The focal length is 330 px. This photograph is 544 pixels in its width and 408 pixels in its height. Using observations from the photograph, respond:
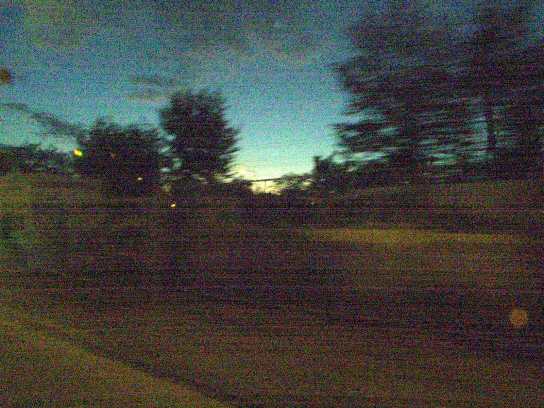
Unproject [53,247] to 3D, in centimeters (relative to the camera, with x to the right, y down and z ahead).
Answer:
(-545, 103, 804)

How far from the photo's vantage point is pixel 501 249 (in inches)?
151

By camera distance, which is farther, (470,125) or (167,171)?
(167,171)

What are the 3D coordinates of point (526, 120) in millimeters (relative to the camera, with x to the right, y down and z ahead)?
(8962, -2829, 12265)

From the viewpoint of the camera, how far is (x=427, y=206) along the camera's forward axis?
9.19m

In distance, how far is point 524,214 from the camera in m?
4.96

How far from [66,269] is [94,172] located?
15.0 meters

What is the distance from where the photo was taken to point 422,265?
4298 millimetres

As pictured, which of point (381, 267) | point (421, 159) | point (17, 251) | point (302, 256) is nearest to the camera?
point (381, 267)

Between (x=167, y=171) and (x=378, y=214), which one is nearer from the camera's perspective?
(x=378, y=214)

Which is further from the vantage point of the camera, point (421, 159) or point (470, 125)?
point (421, 159)

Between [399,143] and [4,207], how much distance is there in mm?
14339

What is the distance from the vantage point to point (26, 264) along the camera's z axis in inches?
354

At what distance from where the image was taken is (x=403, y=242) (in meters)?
4.62

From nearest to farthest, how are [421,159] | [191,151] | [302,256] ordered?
[302,256] < [421,159] < [191,151]

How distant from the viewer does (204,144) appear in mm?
19973

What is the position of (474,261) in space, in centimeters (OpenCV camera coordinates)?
(235, 65, 398)

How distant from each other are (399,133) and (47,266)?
13.3 metres

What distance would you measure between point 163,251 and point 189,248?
0.49 metres

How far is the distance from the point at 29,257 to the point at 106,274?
150 inches

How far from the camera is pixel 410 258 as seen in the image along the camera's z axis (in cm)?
431

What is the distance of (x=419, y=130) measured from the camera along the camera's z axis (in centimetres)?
1349

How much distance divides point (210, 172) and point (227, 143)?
2278 mm
